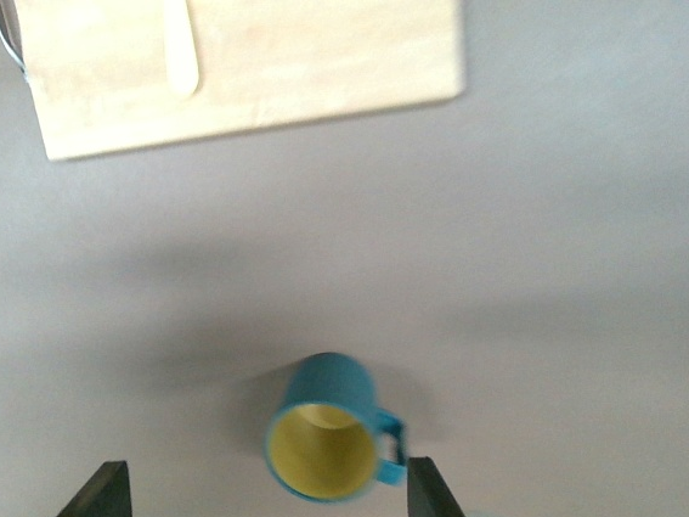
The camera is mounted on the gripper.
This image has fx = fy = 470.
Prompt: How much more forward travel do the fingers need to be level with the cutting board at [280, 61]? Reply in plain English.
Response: Looks like 8.1 inches.

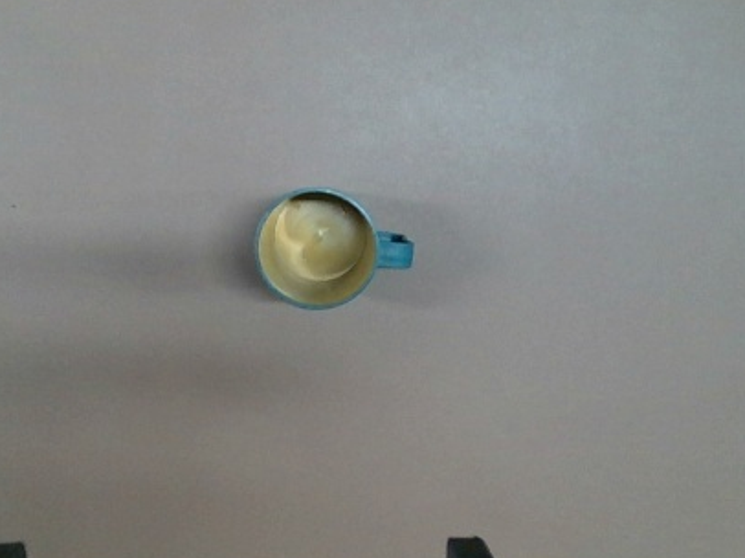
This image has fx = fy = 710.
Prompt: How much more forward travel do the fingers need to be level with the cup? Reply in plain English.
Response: Looks like 16.0 inches.

